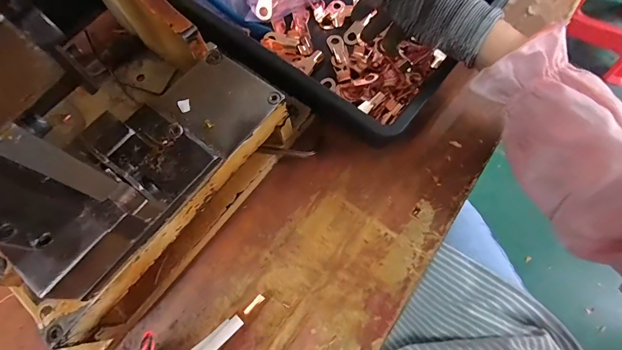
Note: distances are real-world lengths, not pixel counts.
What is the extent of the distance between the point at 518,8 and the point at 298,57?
275 millimetres

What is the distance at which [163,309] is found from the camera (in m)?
0.313

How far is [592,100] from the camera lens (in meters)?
0.248

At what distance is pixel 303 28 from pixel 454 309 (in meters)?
0.409

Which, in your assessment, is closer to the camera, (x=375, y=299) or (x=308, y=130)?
(x=375, y=299)

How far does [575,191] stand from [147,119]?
351mm

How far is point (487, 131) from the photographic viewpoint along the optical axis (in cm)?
35.2

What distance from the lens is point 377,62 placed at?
14.81 inches

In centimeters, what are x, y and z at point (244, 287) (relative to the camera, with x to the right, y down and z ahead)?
(-6.2, 10.4, 31.5)

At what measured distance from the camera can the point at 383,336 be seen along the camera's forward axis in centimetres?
29.4

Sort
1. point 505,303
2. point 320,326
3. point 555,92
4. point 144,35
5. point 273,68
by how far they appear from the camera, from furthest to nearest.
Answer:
1. point 505,303
2. point 144,35
3. point 273,68
4. point 320,326
5. point 555,92

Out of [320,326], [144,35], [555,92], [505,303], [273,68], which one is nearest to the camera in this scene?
[555,92]

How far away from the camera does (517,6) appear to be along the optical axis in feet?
1.354

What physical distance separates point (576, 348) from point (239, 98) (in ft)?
1.567

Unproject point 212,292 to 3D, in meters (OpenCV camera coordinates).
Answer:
(-0.092, 0.109, 0.316)

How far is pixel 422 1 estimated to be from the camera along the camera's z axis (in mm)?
277

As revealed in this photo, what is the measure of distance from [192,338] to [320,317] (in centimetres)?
11.4

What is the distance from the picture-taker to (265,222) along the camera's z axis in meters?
0.338

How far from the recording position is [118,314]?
29.8 centimetres

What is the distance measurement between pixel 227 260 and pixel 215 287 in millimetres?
26

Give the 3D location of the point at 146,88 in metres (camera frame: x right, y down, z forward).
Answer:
(-0.183, -0.096, 0.377)

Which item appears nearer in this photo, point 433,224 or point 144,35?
point 433,224

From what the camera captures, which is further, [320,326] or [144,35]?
[144,35]
